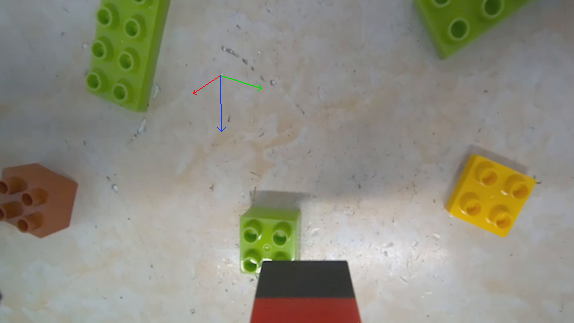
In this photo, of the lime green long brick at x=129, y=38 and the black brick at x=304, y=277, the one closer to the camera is the black brick.
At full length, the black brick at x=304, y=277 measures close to 1.2 in.
